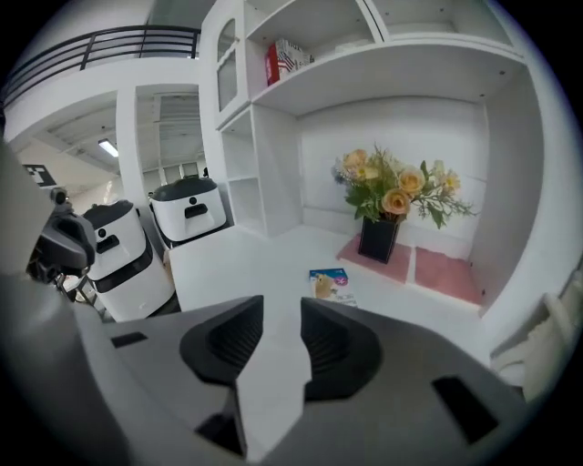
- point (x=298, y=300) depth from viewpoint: 28 centimetres.
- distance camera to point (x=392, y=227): 28 centimetres.
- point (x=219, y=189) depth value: 135 centimetres.
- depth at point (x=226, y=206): 128 centimetres.
